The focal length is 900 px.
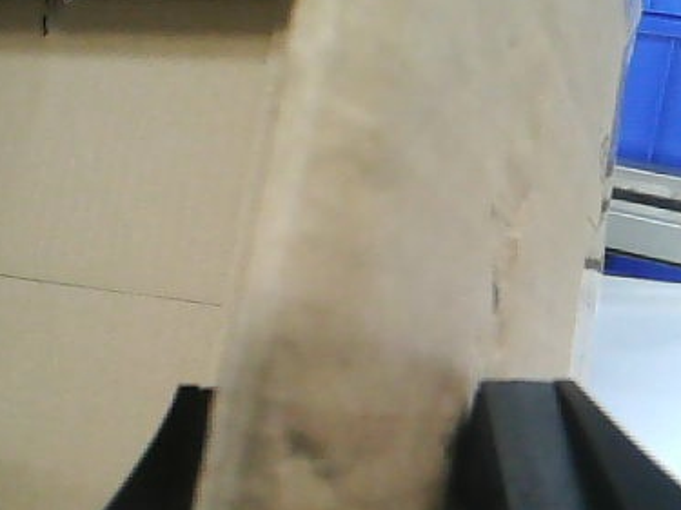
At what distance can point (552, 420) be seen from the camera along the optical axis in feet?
0.331

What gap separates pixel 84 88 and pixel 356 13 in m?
0.340

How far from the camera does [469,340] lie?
11.7 cm

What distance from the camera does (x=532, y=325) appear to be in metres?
0.169

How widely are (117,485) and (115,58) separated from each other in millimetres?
177

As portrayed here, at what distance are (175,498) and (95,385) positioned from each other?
0.956ft

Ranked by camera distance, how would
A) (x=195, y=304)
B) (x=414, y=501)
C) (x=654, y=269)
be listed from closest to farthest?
(x=414, y=501), (x=195, y=304), (x=654, y=269)

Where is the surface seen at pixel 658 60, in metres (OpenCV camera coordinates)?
(0.284, -0.174, 0.798)

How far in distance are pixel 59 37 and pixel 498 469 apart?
36.3 cm

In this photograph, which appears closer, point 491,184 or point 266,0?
point 491,184

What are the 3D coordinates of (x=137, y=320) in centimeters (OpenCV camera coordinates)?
(-8.2, 2.6, 37.1)

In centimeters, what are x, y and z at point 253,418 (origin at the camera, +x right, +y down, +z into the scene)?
(-0.7, 1.3, 7.5)

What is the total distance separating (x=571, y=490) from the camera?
0.297 feet

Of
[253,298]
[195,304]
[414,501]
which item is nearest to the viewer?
[253,298]

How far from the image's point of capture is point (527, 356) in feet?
0.545

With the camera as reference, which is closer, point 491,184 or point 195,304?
point 491,184

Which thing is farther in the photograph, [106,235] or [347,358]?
[106,235]

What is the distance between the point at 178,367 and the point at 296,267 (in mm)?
294

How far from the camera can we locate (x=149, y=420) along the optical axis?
1.180 ft

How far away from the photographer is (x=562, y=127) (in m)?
0.166

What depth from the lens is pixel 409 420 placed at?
94mm

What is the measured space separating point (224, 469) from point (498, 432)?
0.035 meters

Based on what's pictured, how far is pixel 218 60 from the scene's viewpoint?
1.228ft
